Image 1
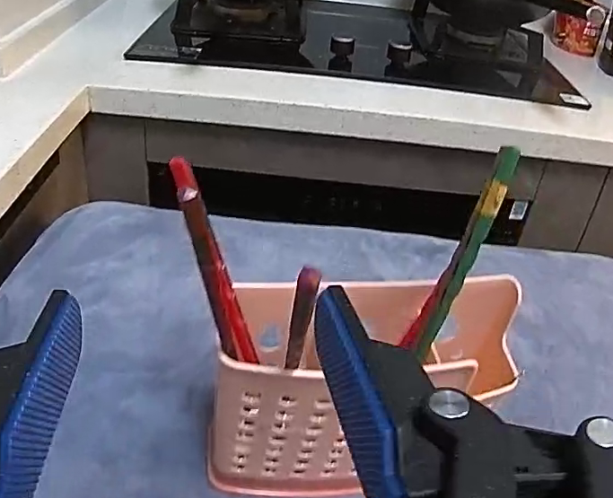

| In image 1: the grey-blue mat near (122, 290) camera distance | 18.9 in |
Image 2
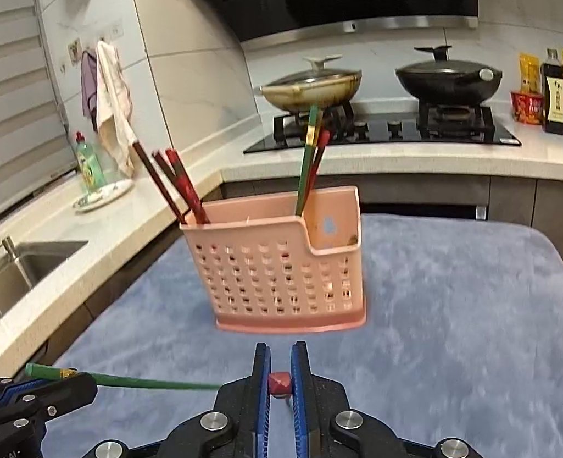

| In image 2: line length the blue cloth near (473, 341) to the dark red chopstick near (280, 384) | 11.6 in |
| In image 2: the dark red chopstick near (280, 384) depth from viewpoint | 4.2 in |
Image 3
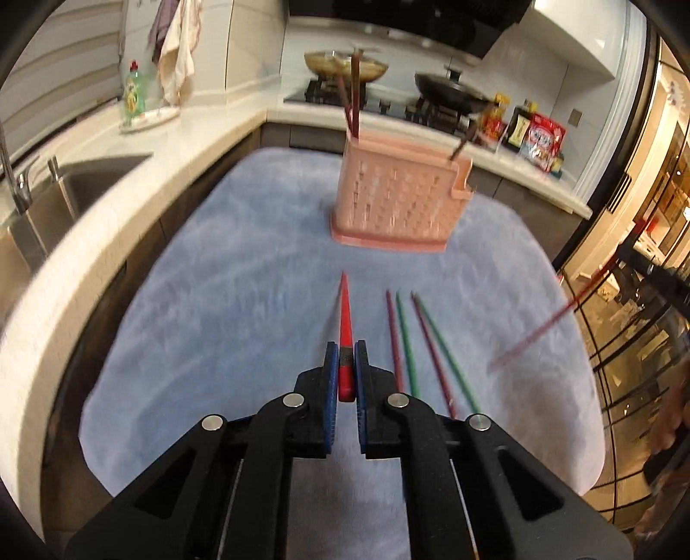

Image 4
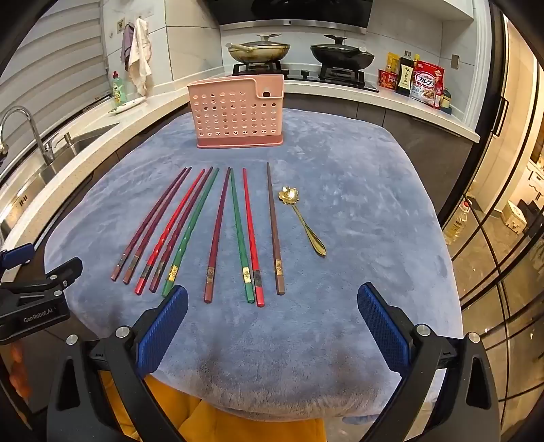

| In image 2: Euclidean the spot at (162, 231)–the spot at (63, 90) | 30.3 in |
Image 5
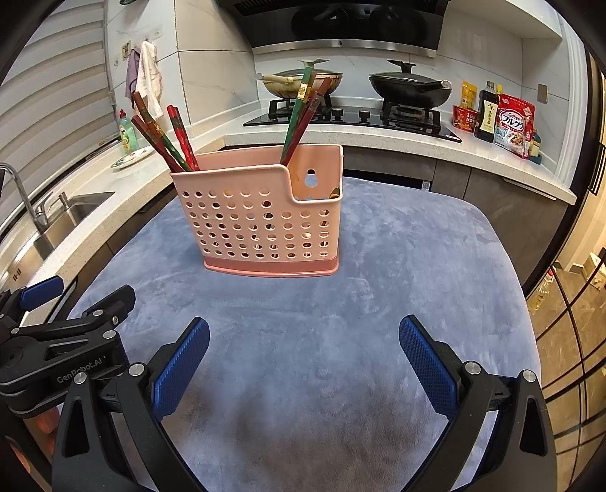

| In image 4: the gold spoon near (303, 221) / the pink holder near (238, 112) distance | 9.8 in |
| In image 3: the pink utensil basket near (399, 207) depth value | 13.0 in |
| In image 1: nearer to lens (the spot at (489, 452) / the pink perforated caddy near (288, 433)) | the spot at (489, 452) |
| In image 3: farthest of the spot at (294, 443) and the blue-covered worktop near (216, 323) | the blue-covered worktop near (216, 323) |
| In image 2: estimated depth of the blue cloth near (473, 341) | 12.2 in |
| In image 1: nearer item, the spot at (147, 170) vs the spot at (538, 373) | the spot at (538, 373) |
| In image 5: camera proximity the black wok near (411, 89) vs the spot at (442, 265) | the spot at (442, 265) |
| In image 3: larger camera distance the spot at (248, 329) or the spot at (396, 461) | the spot at (248, 329) |
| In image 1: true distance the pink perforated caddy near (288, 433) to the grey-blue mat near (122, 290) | 9.6 in |
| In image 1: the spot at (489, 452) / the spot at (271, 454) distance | 10.6 in |
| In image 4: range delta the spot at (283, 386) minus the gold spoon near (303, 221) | -5.0 in |
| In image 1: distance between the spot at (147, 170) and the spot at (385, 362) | 29.1 in |
